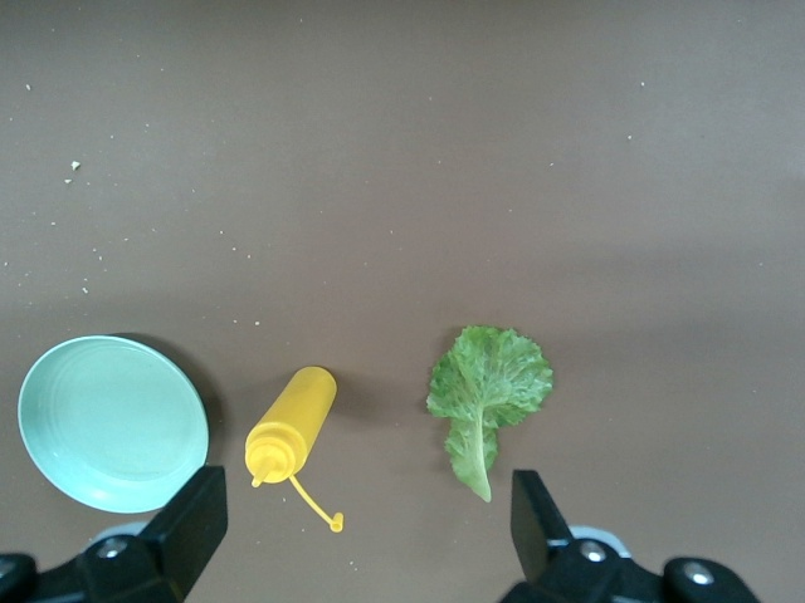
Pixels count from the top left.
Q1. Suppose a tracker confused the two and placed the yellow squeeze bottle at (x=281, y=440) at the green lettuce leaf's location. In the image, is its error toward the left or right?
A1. right

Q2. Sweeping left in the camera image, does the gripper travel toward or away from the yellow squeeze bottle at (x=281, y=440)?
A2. toward

